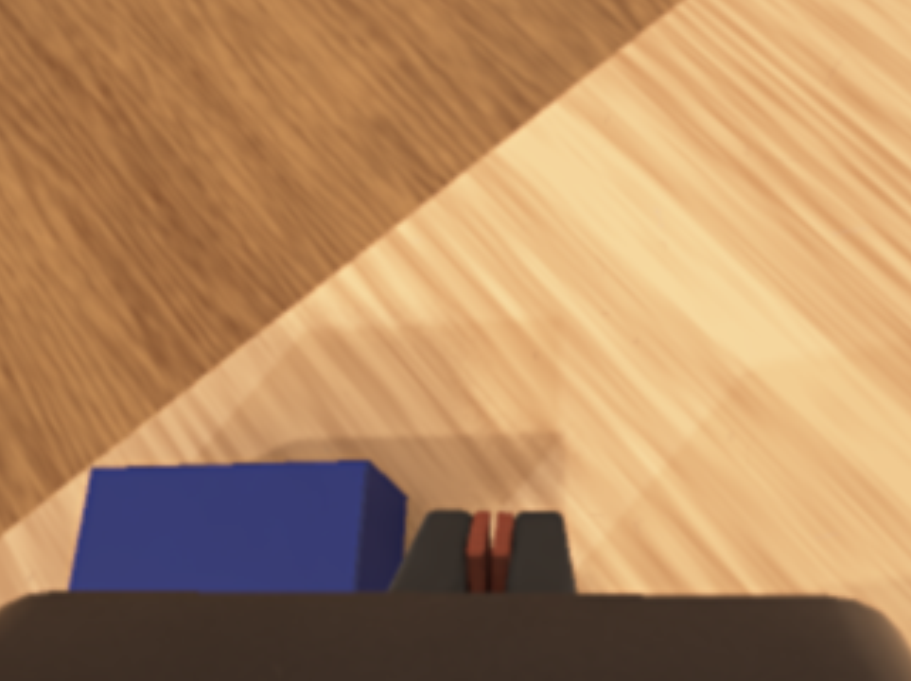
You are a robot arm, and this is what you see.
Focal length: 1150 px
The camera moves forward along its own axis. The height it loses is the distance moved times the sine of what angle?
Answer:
62 degrees
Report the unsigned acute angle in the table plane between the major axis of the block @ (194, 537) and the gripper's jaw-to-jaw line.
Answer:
1 degree
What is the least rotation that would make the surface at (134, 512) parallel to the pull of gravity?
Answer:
90 degrees
